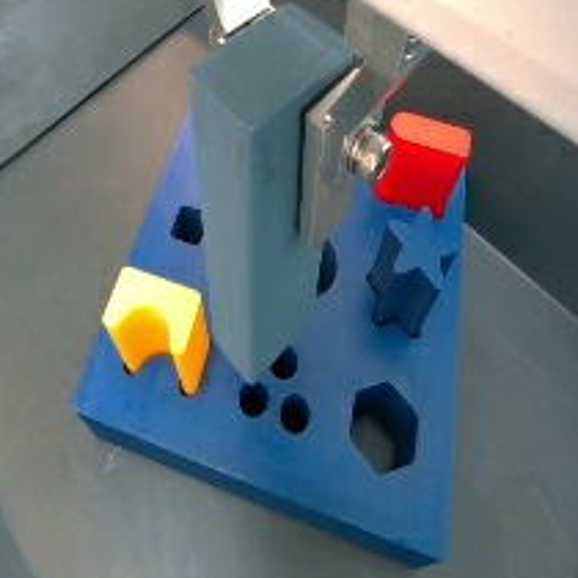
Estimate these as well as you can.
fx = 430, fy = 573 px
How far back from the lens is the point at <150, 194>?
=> ~0.382 meters
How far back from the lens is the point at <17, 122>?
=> ~0.384 meters
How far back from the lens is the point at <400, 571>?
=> ~0.285 meters
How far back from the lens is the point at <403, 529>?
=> ~0.247 meters
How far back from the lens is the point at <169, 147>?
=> ~0.403 meters
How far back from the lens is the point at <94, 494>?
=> ~0.288 meters
